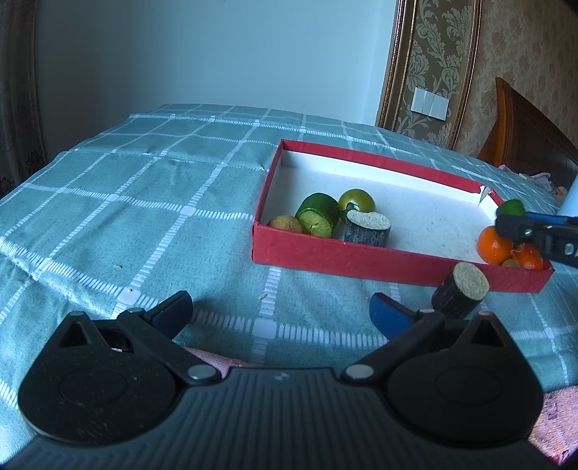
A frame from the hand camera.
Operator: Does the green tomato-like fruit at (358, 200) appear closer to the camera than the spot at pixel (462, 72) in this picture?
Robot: yes
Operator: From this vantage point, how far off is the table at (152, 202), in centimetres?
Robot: 24.2 cm
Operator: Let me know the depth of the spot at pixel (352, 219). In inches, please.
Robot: 7.6 in
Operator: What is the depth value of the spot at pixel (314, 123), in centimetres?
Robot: 56.2 cm
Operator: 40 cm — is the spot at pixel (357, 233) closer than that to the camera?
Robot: yes
